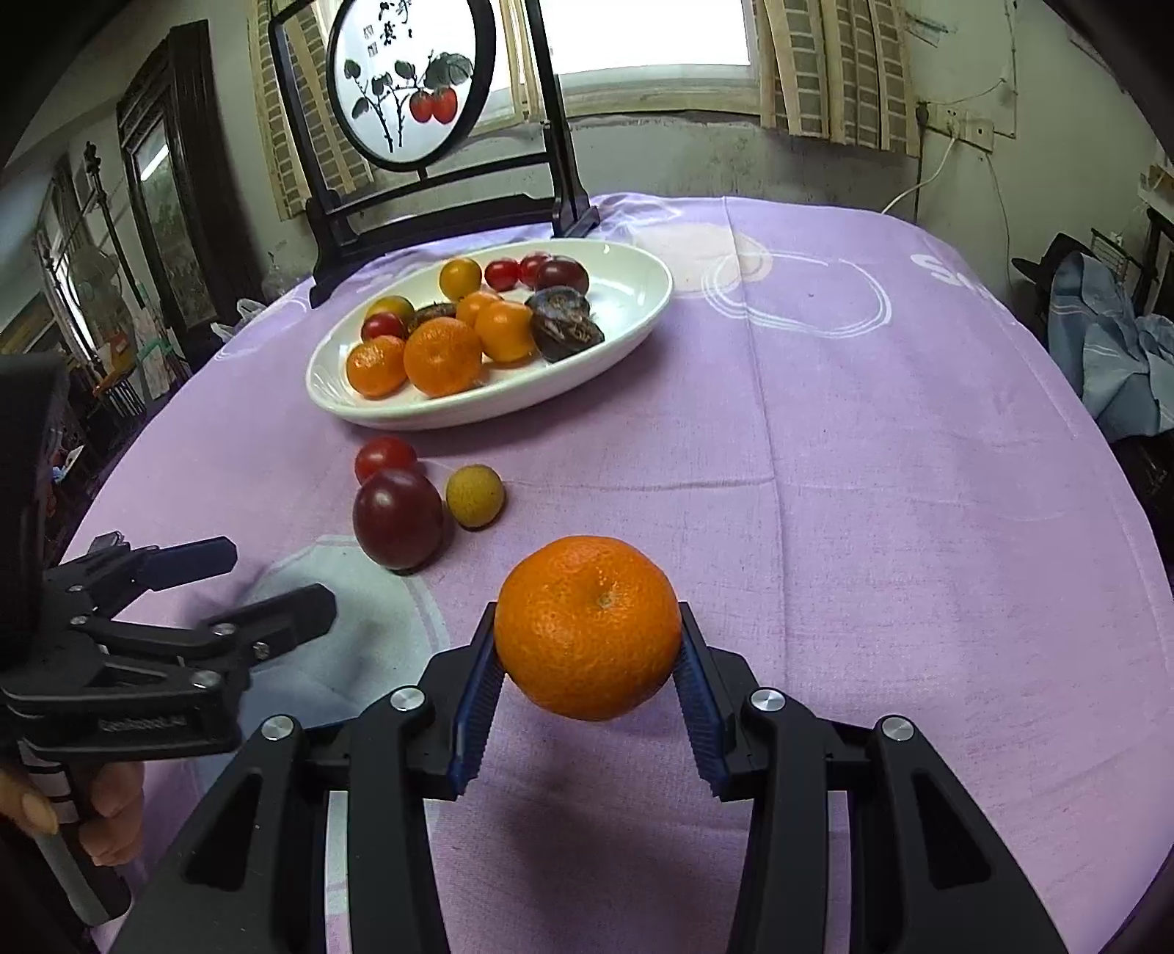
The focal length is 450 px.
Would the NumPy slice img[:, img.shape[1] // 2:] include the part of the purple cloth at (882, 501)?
yes
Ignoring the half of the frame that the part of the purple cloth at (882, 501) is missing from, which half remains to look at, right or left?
right
